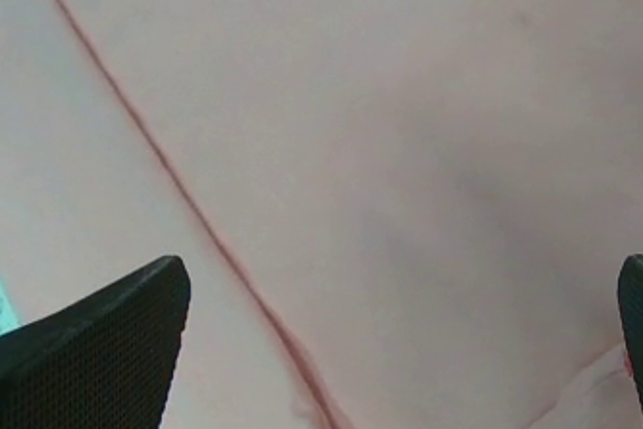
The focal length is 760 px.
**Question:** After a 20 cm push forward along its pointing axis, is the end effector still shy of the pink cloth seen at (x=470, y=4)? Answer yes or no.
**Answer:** No.

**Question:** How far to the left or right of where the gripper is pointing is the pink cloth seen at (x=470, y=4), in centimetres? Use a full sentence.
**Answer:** With respect to the gripper tips, the lateral displacement of the pink cloth seen at (x=470, y=4) is 1.9 cm to the right.

